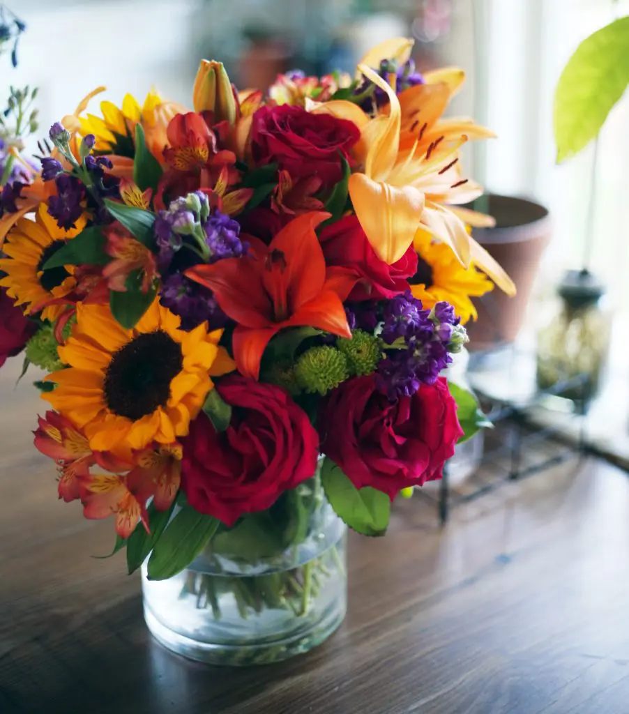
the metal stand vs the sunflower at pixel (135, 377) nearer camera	sunflower
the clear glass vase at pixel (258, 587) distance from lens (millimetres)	853
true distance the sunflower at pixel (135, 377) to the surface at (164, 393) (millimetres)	20
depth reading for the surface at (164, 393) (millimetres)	743
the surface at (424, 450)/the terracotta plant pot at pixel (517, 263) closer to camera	surface at (424, 450)
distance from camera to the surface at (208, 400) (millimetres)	743
